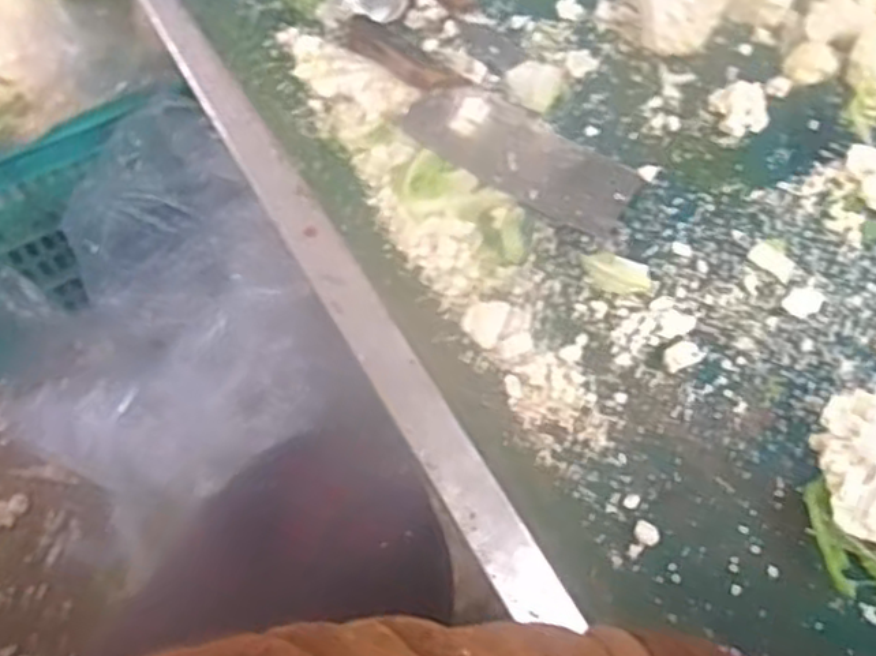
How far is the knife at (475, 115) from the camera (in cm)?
68.7
